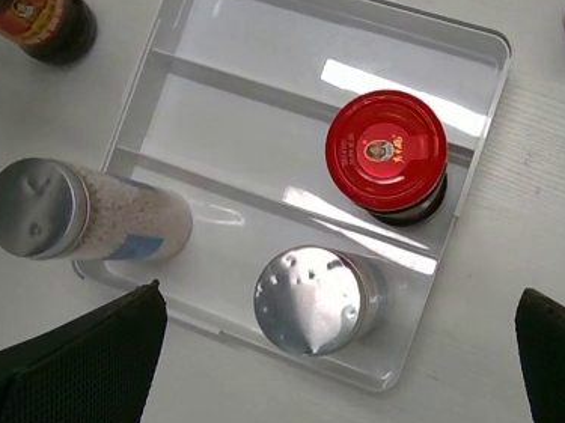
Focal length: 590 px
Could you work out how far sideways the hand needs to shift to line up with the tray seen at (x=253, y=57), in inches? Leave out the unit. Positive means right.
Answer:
-3.3
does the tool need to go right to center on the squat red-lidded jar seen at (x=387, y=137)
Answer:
yes
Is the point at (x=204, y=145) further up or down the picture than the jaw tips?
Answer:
up
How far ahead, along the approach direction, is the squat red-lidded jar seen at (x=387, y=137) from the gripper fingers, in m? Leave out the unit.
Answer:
0.159
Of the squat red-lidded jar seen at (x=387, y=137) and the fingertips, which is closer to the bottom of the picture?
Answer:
the fingertips
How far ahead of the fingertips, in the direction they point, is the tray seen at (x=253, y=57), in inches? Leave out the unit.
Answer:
13.0
